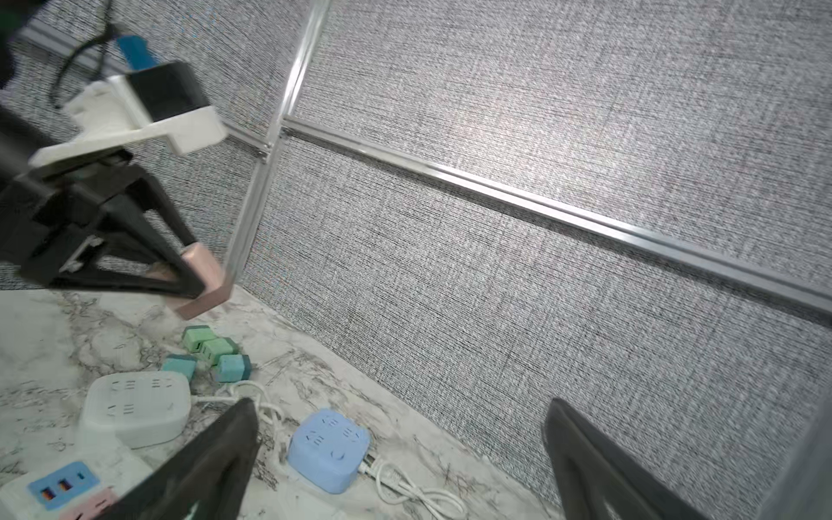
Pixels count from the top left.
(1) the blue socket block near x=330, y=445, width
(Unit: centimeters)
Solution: 9.9 cm
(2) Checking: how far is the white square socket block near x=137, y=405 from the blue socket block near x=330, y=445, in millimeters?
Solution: 244 mm
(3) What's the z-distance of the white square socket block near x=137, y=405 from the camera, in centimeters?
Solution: 35.7 cm
